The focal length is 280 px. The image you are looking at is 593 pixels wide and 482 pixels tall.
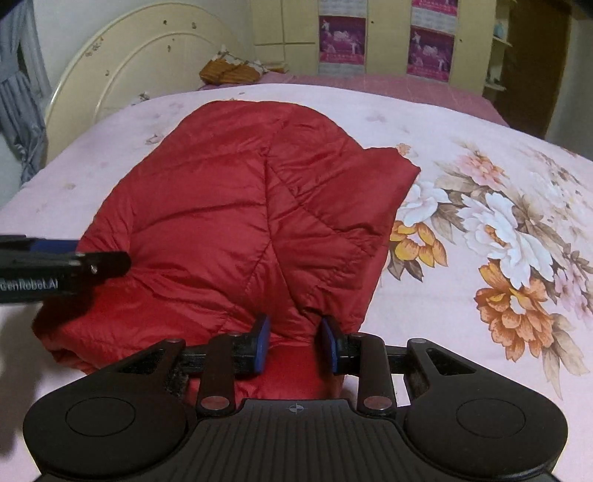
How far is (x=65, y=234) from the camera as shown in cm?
28.4

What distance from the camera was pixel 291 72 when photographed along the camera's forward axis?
80.72 inches

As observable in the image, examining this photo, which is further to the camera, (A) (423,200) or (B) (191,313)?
(A) (423,200)

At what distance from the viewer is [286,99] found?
518 mm

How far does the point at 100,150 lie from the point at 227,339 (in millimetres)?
582

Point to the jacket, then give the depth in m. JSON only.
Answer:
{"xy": [241, 208], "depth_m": 0.175}

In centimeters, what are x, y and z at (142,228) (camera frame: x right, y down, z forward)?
(-11.8, -2.2, 18.7)

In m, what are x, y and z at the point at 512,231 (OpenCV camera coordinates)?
(0.244, -0.028, 0.241)

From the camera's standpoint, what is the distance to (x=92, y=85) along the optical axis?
2.284 ft

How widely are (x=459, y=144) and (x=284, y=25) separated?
2247mm

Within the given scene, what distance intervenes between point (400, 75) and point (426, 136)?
82.08 inches

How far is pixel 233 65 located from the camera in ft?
4.681

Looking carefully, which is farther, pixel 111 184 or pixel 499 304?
pixel 111 184

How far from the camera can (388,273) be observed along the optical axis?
218 millimetres

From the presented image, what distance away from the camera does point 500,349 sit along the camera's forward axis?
165mm

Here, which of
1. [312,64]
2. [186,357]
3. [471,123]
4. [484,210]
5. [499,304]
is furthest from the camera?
[312,64]

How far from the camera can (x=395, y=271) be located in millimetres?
219

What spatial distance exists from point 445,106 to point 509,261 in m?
1.485
